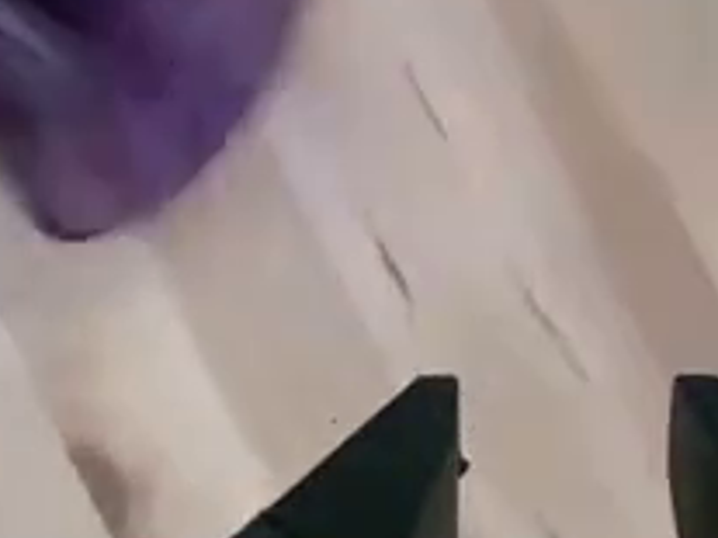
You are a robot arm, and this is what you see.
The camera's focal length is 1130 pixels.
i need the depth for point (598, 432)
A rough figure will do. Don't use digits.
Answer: Twelve inches
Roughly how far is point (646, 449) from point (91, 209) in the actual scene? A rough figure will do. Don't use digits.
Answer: Six inches
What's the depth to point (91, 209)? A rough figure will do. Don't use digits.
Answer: Eleven inches
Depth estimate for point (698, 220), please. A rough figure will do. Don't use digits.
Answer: Twelve inches
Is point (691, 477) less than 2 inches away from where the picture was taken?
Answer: No
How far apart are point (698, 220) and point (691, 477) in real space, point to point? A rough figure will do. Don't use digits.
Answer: Eight inches
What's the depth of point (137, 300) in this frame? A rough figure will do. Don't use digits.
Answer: Twelve inches
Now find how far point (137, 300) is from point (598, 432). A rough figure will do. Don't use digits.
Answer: Five inches
